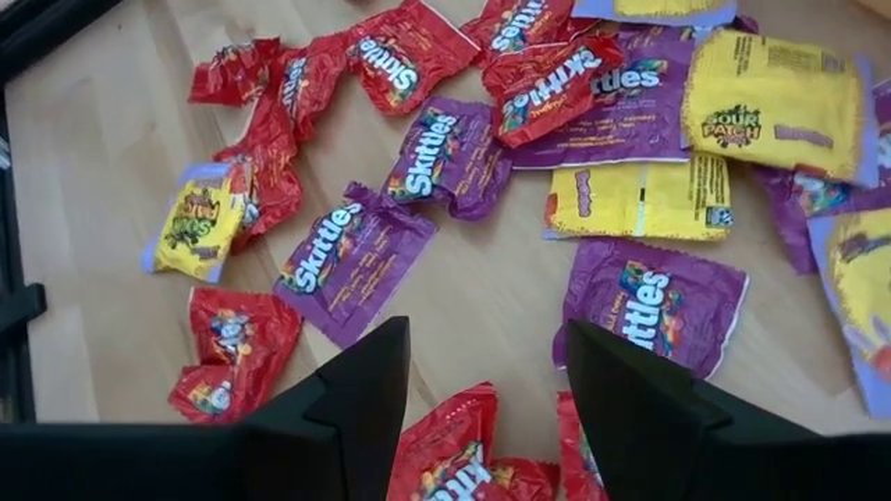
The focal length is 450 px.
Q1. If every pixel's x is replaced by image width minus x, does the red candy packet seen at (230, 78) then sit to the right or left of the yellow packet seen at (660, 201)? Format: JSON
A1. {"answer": "right"}

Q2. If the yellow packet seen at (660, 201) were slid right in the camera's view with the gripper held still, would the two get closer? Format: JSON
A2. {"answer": "no"}

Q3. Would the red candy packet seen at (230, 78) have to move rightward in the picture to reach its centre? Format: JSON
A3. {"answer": "yes"}

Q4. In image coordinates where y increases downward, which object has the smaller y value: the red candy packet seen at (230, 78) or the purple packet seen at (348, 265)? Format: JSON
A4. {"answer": "the red candy packet"}

